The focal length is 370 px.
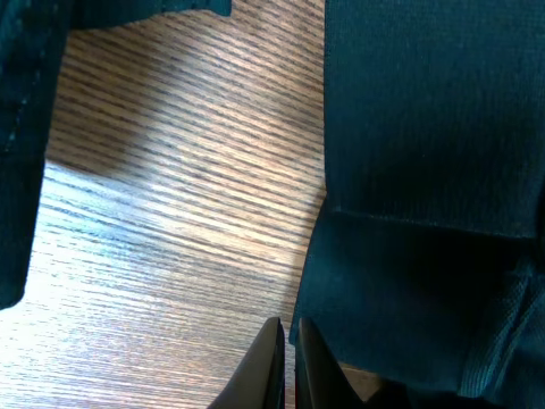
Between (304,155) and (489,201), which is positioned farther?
(304,155)

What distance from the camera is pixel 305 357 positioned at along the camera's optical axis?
7.1 centimetres

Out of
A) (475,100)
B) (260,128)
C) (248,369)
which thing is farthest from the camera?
(260,128)

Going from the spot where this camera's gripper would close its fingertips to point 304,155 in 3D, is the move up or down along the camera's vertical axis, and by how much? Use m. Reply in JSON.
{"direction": "up", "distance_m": 0.049}

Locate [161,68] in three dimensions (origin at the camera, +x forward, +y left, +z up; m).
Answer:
(0.100, 0.029, 0.036)

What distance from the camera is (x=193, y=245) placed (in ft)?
0.396

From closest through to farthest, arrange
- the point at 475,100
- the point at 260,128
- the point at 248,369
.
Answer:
the point at 248,369 → the point at 475,100 → the point at 260,128

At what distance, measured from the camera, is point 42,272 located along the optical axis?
0.119 m

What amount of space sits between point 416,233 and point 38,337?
0.128 meters

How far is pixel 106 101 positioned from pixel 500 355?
0.423 feet

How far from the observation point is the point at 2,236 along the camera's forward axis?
0.225 feet

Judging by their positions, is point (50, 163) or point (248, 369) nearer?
point (248, 369)

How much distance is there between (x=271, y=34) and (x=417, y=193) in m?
0.059

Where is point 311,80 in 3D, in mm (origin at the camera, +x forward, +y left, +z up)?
(105, -11, 36)

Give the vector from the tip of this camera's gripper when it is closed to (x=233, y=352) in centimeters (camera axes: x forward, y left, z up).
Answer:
(4.4, 1.9, -2.2)

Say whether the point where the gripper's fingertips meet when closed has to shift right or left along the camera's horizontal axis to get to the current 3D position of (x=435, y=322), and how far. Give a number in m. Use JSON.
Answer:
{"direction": "right", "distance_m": 0.044}

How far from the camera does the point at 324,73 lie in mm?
102

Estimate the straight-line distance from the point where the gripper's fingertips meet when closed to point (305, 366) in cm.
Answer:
2.7

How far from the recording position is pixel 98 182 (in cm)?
11.0

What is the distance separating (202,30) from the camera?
0.097 meters

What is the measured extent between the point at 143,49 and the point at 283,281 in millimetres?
83

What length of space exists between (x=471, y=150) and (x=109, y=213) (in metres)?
0.104

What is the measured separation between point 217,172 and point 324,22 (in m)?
0.052

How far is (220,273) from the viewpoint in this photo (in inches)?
4.94

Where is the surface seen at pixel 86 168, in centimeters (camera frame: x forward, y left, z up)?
(10.8, 5.3, 1.0)

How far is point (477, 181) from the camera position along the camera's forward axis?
9.2 cm
